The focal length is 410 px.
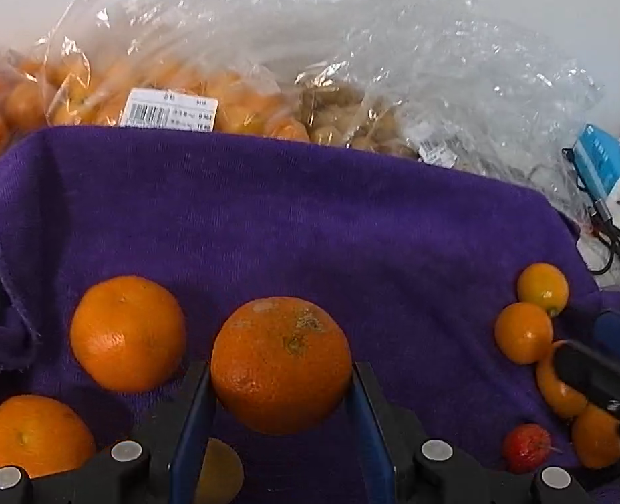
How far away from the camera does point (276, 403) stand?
0.10 m

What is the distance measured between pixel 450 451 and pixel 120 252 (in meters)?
0.16

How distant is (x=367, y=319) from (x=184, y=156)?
123mm

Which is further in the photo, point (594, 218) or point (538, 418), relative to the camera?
point (594, 218)

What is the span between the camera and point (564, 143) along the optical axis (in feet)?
1.48

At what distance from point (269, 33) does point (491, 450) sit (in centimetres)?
28.3

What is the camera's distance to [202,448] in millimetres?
87

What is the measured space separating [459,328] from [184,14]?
0.25 metres

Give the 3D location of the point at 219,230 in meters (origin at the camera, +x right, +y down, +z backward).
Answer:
(-0.046, -0.011, -0.205)

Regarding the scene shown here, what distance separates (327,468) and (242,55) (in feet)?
0.81

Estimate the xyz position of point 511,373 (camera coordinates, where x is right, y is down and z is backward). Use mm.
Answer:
(107, 63, -191)

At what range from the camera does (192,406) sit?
0.293 ft

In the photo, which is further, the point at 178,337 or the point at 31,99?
the point at 31,99

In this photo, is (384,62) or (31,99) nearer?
(31,99)

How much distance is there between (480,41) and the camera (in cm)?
27.6

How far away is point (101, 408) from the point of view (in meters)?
0.13

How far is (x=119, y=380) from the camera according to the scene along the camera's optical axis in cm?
12.3

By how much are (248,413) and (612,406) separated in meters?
0.13

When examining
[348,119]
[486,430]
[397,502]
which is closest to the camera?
[397,502]

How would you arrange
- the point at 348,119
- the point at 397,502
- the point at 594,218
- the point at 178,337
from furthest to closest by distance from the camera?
the point at 594,218
the point at 348,119
the point at 178,337
the point at 397,502

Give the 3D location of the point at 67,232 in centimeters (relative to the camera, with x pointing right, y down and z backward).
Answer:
(-11.7, -1.1, -17.4)

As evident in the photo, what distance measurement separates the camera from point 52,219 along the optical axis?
169 millimetres

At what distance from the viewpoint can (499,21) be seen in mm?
279
